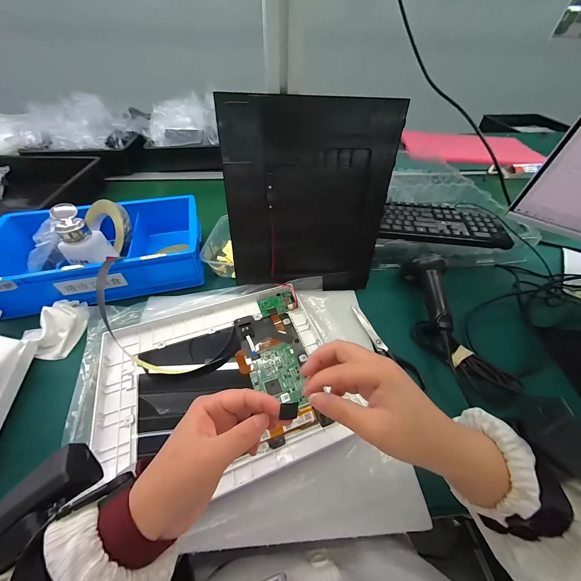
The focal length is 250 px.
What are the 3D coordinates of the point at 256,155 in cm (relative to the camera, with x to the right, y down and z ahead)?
(-4.5, -17.9, 33.6)

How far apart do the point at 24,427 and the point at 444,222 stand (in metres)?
0.752

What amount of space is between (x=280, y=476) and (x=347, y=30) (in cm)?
86.4

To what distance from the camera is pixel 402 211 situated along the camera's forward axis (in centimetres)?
52.6

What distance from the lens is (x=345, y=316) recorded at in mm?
434

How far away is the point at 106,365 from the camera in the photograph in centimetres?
35.6

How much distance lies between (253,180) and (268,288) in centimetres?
18.2

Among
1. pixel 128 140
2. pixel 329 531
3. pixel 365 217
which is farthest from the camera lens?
pixel 128 140

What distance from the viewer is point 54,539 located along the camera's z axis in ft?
0.460

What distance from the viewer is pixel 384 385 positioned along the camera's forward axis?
0.180 metres

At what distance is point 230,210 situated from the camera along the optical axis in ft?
1.229

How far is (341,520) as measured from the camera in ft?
0.859

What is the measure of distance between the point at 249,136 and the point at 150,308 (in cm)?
31.4

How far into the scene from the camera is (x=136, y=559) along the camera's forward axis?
153 millimetres

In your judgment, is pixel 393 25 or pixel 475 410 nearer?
pixel 475 410

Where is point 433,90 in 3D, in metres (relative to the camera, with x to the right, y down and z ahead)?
(0.316, -0.443, 0.559)

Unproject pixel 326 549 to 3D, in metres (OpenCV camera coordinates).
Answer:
(0.039, 0.282, 0.275)

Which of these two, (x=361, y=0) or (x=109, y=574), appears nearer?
(x=109, y=574)

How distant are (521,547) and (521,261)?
0.555 metres

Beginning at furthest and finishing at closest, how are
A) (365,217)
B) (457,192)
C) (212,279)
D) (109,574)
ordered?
(457,192) → (212,279) → (365,217) → (109,574)

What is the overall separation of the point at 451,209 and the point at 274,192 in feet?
1.324

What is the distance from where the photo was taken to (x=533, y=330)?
0.435 meters

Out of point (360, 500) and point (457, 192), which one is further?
point (457, 192)
